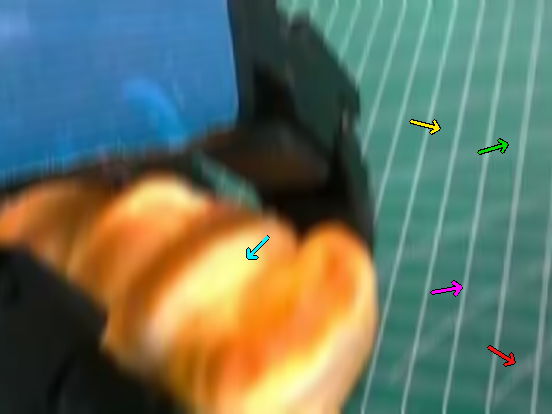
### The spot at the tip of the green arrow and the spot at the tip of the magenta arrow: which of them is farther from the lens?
The spot at the tip of the green arrow

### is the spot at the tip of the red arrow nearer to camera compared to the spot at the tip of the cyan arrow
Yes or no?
No

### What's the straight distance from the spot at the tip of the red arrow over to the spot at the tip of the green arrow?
73 mm

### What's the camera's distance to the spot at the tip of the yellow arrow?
200 mm

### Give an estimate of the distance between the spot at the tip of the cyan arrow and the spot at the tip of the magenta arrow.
69 mm

